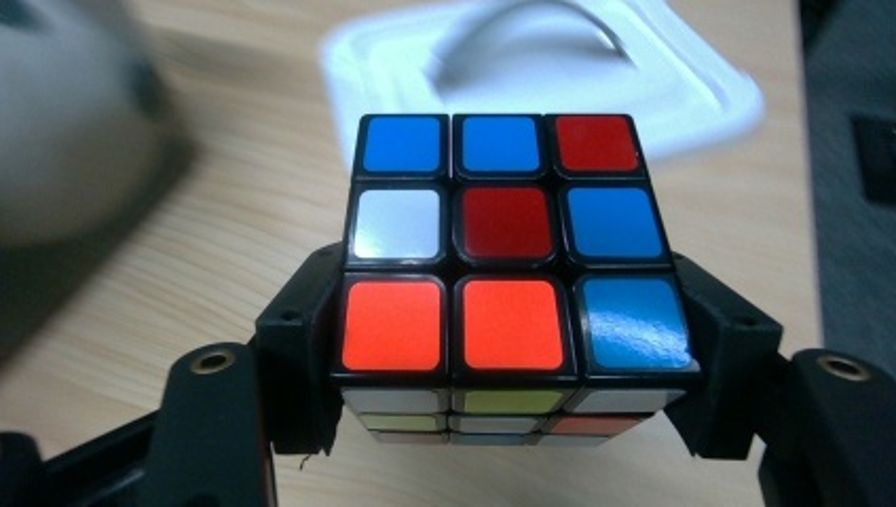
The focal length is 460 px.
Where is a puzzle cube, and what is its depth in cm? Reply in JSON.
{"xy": [508, 237], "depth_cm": 8.1}
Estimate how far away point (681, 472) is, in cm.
16.6
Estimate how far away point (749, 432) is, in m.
0.07
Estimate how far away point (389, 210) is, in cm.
8.5
